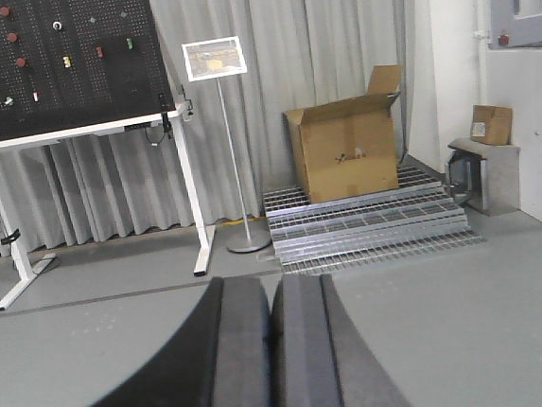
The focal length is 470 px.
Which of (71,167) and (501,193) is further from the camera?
(71,167)

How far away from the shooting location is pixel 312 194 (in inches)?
99.73

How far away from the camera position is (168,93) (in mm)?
2224

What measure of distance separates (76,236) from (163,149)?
0.827 m

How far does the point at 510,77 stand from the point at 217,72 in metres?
1.517

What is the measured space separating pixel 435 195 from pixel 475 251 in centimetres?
43.2

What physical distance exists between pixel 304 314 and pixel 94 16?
2.336 meters

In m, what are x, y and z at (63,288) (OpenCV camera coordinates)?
(-1.127, 0.460, 2.585)

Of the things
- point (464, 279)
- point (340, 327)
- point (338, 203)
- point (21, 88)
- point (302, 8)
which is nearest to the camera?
point (340, 327)

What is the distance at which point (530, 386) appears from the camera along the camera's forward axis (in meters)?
1.387

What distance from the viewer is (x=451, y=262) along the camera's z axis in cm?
215.2

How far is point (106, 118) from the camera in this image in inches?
88.36

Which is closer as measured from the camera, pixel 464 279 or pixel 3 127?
pixel 464 279

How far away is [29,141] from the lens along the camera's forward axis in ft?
7.330

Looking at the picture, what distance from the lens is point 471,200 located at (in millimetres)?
2716

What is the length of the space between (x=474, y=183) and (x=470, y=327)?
118.6 centimetres

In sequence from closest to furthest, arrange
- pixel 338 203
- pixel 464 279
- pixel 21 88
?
pixel 464 279
pixel 21 88
pixel 338 203

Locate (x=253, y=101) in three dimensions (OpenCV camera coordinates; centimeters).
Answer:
(-10.7, -65.0, 296.9)

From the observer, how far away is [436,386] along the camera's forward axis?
1.451 m

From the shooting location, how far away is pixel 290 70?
9.721ft

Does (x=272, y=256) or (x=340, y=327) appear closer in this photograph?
(x=340, y=327)

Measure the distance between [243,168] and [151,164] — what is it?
585 mm

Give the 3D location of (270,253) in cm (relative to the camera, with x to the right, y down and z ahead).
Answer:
(-0.4, 27.1, 256.1)
